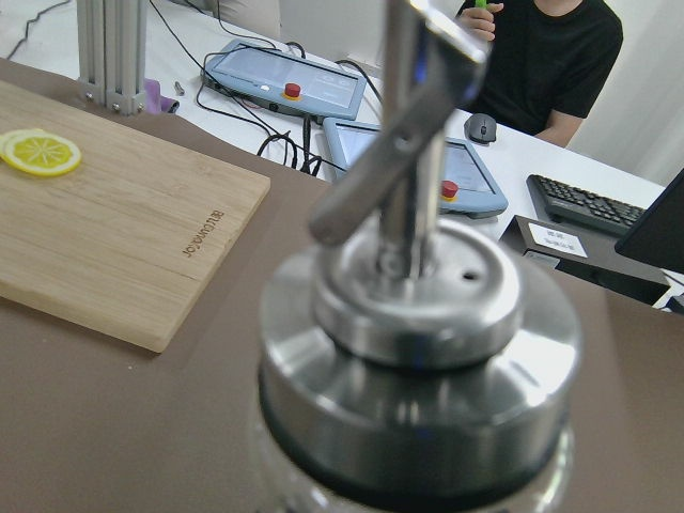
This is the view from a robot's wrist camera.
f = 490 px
### distance from camera to the spot at (189, 333)? A rough figure will do. Tell me briefly.
The depth is 37 centimeters.

### distance from camera to the spot at (52, 40)? A rough figure will do. Tell me briefly.
The depth is 88 centimeters.

### distance from camera to the spot at (91, 243)? A rough figure will do. Tell me briefly.
The depth is 39 centimeters.

### distance from camera to the spot at (633, 390)? A rough figure will do. Tell me briefly.
The depth is 46 centimeters.

### distance from camera to the spot at (471, 421)? A rough figure will do. Tell me briefly.
The depth is 12 centimeters.

